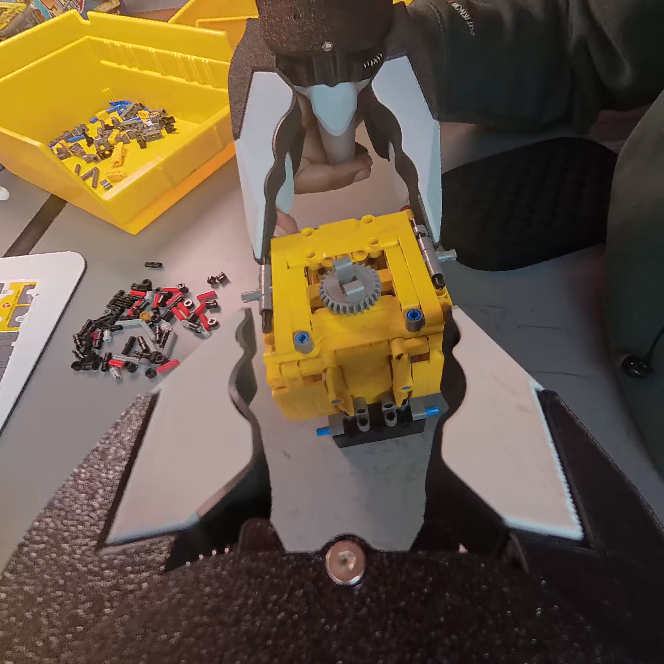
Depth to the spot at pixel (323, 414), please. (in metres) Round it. That's 0.16 m.
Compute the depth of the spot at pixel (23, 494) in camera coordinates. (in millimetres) The camera is 242 mm from the spot at pixel (23, 494).
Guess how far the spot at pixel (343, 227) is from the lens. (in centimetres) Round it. Around 18 cm.
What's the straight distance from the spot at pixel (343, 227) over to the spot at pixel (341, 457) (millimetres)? Somewhere around 140 mm.
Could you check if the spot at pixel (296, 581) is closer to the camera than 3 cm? No
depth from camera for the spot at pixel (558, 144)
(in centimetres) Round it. Looks like 32 cm.
